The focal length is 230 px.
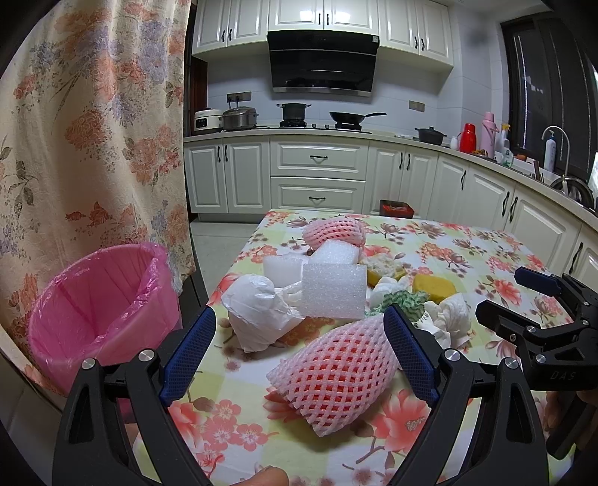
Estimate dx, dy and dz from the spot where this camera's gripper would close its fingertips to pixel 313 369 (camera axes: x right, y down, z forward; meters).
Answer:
(0.011, 0.063, 0.036)

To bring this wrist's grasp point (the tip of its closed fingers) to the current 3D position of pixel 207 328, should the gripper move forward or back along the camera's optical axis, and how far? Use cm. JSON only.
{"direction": "back", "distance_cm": 3.0}

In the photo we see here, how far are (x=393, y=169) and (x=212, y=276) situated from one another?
1.489 m

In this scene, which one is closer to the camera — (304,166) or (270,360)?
(270,360)

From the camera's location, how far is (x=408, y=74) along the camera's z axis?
1.576 m

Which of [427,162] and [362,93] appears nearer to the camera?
[427,162]

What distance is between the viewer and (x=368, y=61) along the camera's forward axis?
1.403 meters

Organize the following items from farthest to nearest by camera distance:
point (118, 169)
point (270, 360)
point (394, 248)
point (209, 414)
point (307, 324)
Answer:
1. point (394, 248)
2. point (118, 169)
3. point (307, 324)
4. point (270, 360)
5. point (209, 414)

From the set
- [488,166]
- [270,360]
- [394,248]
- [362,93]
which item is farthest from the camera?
[362,93]

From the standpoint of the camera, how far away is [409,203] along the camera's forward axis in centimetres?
170.4

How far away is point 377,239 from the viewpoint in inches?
18.31

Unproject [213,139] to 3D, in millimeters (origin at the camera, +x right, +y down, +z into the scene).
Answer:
(-683, -847, 1586)

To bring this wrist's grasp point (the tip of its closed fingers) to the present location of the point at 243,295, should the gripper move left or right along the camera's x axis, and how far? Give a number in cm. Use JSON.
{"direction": "left", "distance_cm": 5.8}

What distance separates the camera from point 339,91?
1.724 metres

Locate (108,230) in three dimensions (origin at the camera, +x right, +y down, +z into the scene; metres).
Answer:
(-0.352, -0.031, 0.314)

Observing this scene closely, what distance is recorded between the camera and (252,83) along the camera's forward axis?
5.844 feet

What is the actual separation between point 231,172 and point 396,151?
1291mm

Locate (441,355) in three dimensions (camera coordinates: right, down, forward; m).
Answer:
(0.053, 0.041, 0.068)

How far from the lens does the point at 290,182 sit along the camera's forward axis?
1.725 m

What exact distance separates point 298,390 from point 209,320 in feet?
0.342

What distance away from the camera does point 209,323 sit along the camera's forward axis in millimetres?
104

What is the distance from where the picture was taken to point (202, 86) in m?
1.752

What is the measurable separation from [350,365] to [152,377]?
0.470ft

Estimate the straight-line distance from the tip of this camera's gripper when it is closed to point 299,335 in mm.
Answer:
147

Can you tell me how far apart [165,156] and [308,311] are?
0.541m

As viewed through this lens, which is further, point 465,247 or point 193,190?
point 193,190

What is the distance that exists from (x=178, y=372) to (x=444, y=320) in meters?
0.272
